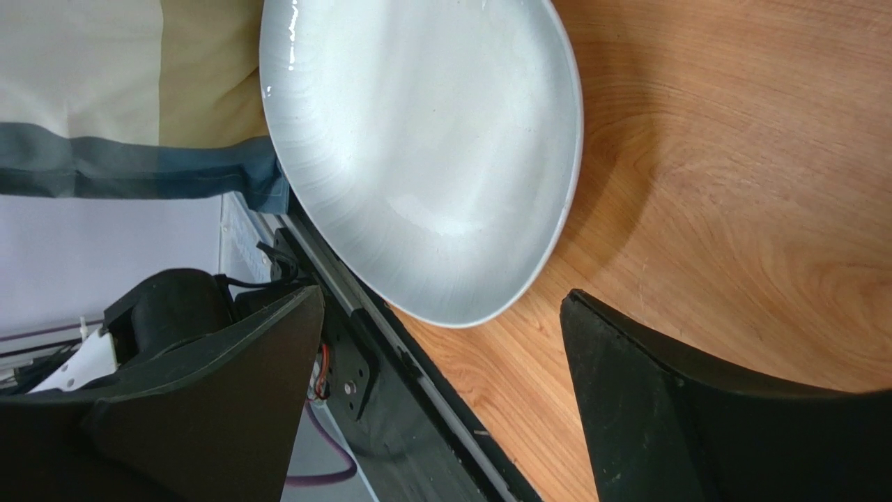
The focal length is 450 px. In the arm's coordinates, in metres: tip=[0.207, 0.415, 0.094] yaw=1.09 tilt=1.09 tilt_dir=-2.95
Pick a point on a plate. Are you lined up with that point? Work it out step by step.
Plate: pixel (422, 95)
Going straight down, the gripper lands at: (525, 284)
Offset right in the image ≈ -0.100 m
Offset up in the image ≈ 0.092 m
Image right, in the arm's axes = (cos(yaw), sin(yaw)) = (cos(1.09), sin(1.09)) = (0.462, 0.887)
Image up, in the arm's axes = (-sin(yaw), cos(yaw)) = (-0.887, 0.462)
Move = offset right × image right + offset up × image up = -0.100 × (0.462, 0.887) + 0.092 × (-0.887, 0.462) = (-0.128, -0.046) m
Target = tip + move = (0.207, 0.415) + (-0.128, -0.046) = (0.079, 0.369) m
Length of the move = √((-0.128)² + (-0.046)²) = 0.136 m
Lined up (within 0.02 m)? 0.136 ≥ 0.02, so no
